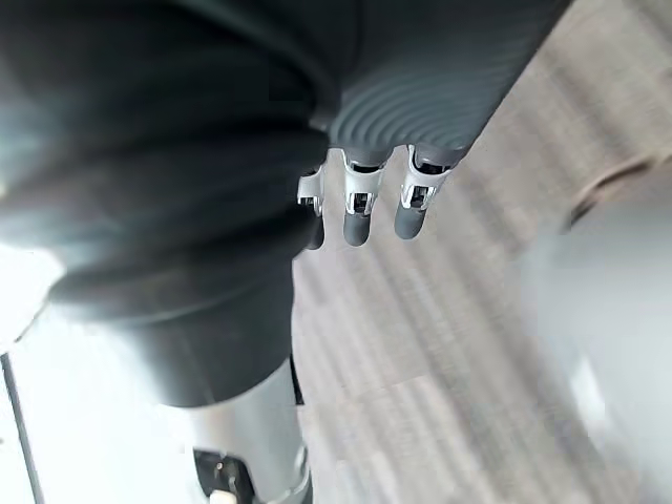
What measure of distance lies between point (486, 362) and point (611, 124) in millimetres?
393

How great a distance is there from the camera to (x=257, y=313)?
0.064 metres

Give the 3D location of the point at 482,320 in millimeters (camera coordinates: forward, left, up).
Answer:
(532, -260, -94)

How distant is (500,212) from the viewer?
1.659 feet

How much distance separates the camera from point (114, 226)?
0.047m

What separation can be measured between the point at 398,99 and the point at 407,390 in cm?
62.1

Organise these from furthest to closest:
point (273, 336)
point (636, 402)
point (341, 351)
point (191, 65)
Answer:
point (341, 351), point (636, 402), point (273, 336), point (191, 65)

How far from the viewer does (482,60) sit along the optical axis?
70mm

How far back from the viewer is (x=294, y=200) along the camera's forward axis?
0.215 ft

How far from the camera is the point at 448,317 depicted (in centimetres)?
56.0

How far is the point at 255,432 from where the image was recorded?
0.070 m

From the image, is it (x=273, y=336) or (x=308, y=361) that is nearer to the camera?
(x=273, y=336)

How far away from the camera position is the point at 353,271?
2.140ft

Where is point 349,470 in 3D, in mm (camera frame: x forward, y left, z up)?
(701, -48, -456)

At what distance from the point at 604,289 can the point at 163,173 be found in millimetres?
248

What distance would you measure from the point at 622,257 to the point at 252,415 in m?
0.227

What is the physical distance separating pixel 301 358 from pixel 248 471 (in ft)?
2.279

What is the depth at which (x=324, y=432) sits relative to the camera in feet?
2.379

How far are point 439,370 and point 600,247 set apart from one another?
42.1 cm

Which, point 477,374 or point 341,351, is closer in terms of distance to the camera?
point 477,374

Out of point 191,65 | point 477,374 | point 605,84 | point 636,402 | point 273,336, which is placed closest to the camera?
point 191,65

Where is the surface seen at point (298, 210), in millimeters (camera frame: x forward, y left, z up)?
(66, 6, 11)

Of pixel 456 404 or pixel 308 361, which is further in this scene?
pixel 308 361
